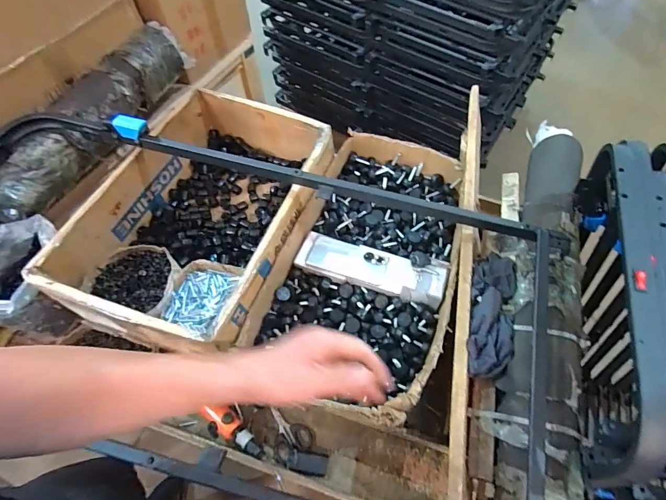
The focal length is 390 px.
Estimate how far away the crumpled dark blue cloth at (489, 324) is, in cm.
66.7
